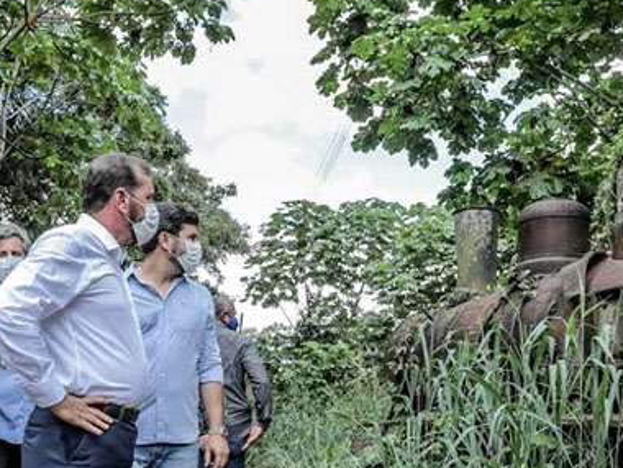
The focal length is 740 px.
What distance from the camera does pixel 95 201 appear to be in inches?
106

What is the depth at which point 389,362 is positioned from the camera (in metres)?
7.90

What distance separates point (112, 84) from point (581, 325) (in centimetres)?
591

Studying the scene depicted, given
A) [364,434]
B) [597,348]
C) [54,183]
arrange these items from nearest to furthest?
[597,348], [364,434], [54,183]

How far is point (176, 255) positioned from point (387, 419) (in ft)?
11.9

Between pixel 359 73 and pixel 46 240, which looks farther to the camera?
pixel 359 73

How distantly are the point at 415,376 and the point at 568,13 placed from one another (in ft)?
13.0

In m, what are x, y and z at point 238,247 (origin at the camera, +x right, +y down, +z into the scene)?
(-1.69, 0.42, 18.61)

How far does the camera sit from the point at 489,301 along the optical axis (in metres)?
6.16

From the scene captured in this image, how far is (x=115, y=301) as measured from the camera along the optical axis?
2.52m

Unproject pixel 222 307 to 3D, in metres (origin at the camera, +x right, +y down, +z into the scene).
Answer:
(-0.63, 0.57, 5.54)

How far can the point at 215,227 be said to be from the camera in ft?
60.2

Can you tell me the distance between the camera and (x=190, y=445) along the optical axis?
3.33m

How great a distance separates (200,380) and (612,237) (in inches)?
124

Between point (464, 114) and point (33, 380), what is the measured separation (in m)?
6.94

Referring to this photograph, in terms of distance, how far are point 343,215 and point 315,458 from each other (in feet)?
28.1

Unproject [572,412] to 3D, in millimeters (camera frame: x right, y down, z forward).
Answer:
(1311, 892, 3477)

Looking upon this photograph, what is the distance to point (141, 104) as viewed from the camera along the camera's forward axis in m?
9.38

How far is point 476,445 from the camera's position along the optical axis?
3.97 meters

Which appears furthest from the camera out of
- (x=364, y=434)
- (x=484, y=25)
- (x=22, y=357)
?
(x=484, y=25)

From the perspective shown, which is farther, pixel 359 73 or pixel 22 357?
pixel 359 73

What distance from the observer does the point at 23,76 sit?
28.5 ft

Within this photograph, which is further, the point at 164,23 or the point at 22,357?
the point at 164,23
